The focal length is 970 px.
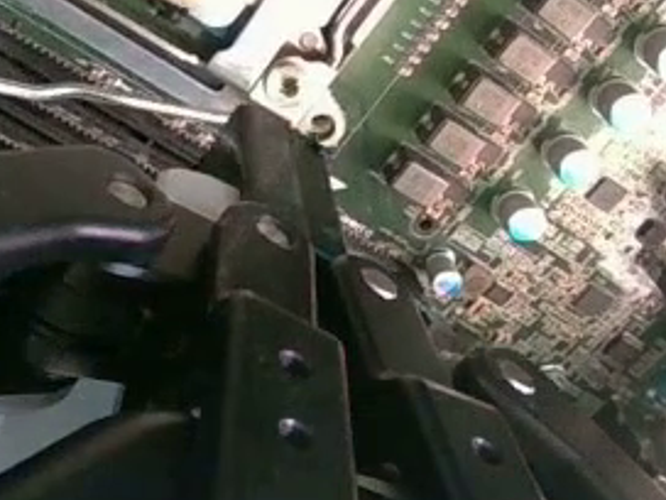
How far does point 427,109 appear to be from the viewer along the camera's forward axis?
0.197 meters

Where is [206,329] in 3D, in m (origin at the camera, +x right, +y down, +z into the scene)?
(-0.013, 0.008, 0.098)

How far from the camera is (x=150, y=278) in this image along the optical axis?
0.356 feet

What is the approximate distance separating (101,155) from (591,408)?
16.5 centimetres

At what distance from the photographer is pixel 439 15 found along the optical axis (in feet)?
0.615

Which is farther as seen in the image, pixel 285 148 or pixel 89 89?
pixel 89 89

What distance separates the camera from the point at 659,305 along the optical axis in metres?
0.231

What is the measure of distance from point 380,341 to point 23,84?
10.2 cm

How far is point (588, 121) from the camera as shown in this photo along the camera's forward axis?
20.3cm

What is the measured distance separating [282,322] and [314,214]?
0.134 feet

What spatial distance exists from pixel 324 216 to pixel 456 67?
0.220ft

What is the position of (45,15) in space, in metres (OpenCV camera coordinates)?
(-0.053, -0.044, 0.174)

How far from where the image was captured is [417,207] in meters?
0.208

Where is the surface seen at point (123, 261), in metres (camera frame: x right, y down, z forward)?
(-0.023, 0.001, 0.105)

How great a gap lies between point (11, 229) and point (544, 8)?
0.122m

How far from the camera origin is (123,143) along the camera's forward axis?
18.9 cm

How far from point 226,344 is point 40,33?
0.108 metres

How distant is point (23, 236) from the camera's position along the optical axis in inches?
3.66

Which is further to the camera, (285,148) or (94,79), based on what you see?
(94,79)

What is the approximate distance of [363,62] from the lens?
19.0cm
